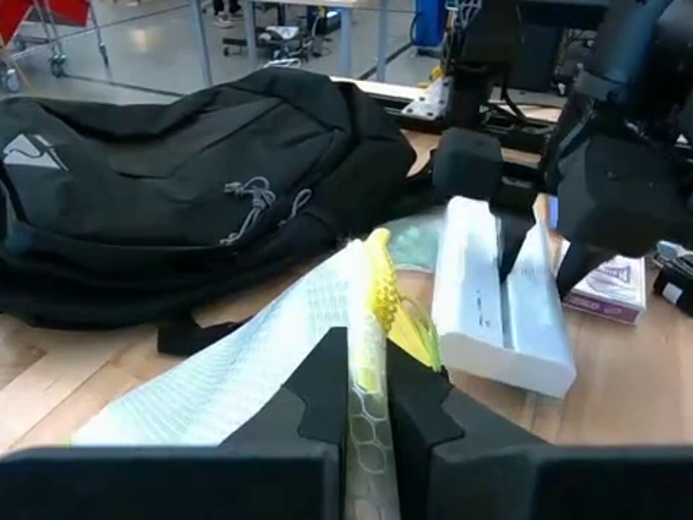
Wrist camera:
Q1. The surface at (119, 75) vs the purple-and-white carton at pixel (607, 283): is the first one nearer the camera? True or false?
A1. False.

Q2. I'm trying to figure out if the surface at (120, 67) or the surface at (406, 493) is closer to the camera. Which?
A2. For the surface at (120, 67) versus the surface at (406, 493), closer to the camera is the surface at (406, 493).

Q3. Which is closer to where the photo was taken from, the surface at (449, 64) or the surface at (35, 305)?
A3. Measured from the camera, the closer of the surface at (449, 64) and the surface at (35, 305) is the surface at (35, 305).

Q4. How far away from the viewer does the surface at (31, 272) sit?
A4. The surface at (31, 272) is at a depth of 31 cm.

